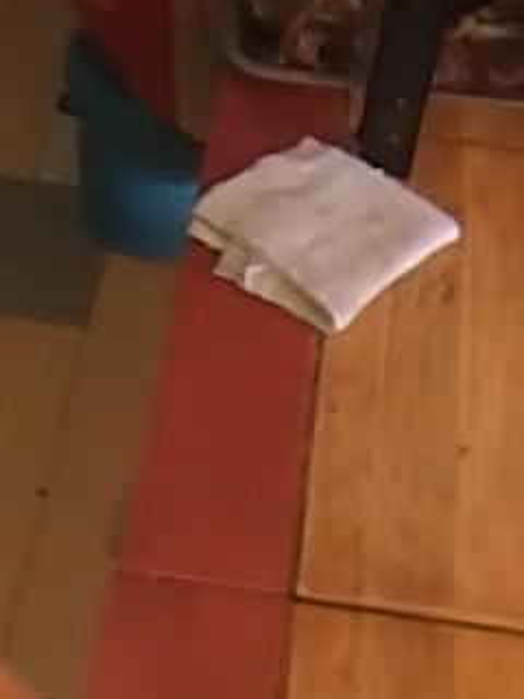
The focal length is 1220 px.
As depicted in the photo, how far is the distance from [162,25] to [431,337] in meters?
0.928

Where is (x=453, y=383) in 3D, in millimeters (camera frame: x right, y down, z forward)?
(119, 21, 769)

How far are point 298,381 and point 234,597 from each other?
0.156m

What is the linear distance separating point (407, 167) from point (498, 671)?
383 mm

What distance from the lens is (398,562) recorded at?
0.683 meters

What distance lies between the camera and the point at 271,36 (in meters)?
0.947

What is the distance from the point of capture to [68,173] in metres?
1.848

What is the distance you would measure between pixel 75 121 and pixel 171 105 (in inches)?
7.35

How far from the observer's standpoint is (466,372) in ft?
2.549

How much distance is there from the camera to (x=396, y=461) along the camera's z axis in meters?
0.722

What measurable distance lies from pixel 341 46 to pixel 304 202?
178 mm

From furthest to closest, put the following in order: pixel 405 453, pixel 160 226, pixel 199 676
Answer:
pixel 160 226 → pixel 405 453 → pixel 199 676

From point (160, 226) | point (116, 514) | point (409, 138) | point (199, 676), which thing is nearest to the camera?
point (199, 676)

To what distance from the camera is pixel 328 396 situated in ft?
2.497

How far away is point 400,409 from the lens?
0.753m

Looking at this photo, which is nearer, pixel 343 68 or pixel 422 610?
pixel 422 610

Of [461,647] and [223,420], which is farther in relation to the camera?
[223,420]

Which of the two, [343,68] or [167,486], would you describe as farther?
[343,68]

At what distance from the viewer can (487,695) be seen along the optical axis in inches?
25.12

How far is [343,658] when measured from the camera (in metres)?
0.652

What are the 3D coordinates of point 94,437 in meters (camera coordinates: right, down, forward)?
(-0.219, 0.116, 1.595)

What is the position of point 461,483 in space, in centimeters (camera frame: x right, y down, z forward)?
(11.7, 7.9, 72.1)

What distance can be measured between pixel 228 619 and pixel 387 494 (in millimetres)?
121
